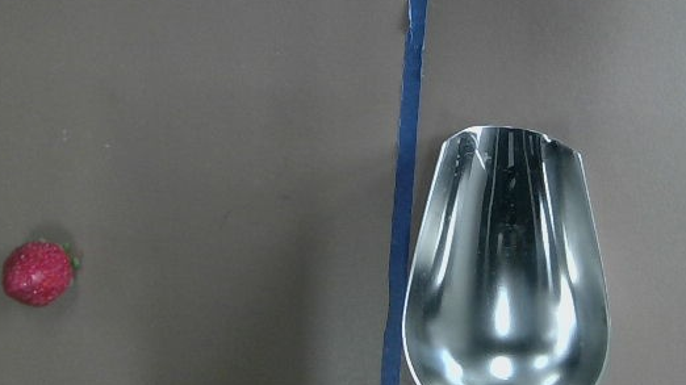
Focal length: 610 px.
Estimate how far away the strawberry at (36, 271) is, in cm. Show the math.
Physical span ~ 3.2 cm
Opposite edges: (15, 250), (61, 296)
Span in pixels = sqrt((61 - 15)**2 + (296 - 250)**2) = 65 px
Depth = focal length * physical span / span in pixels = 610 * 3.2 / 65 = 30.0 cm
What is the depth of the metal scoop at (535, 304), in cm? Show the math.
Physical span ~ 10.2 cm
Opposite edges: (406, 290), (608, 313)
Span in pixels = sqrt((608 - 406)**2 + (313 - 290)**2) = 203 px
Depth = focal length * physical span / span in pixels = 610 * 10.2 / 203 = 30.7 cm
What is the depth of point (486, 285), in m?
0.303
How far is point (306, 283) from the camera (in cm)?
32.3
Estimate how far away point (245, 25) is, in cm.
32.2
